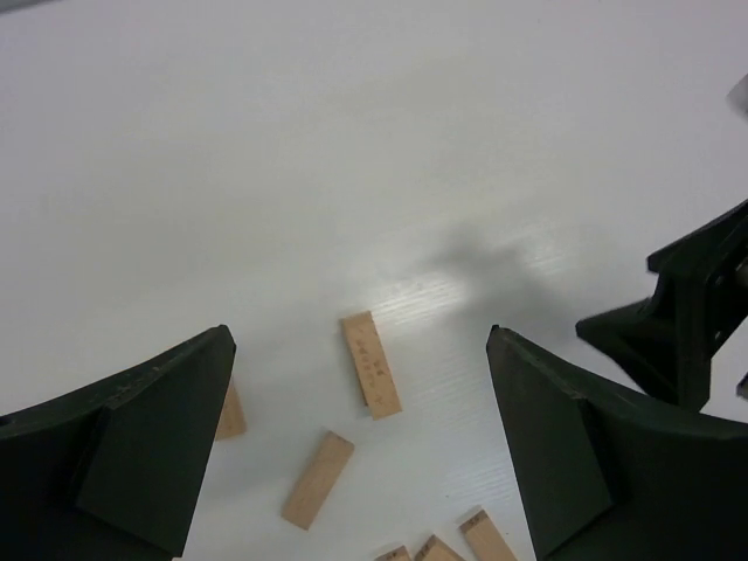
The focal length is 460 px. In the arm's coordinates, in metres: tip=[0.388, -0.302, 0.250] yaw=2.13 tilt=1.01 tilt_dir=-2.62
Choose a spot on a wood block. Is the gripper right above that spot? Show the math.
Wood block: at (316, 484)
Spot straight below the gripper: (351, 342)
Offset right in the picture ~ -0.027 m
Offset up in the picture ~ -0.111 m
Picture right, in the arm's axes = (cos(yaw), sin(yaw)) = (cos(2.13), sin(2.13)) = (-0.531, 0.848)
Picture up, in the arm's axes = (-sin(yaw), cos(yaw)) = (-0.848, -0.531)
Move = offset right * picture right + offset up * picture up = -0.027 * (-0.531, 0.848) + (-0.111) * (-0.848, -0.531) = (0.108, 0.036) m
Goal = tip + move = (0.388, -0.302) + (0.108, 0.036) = (0.496, -0.266) m
Distance to move = sqrt(0.108**2 + 0.036**2) = 0.114 m
Lined up (within 0.02 m)? 0.114 >= 0.02, so no
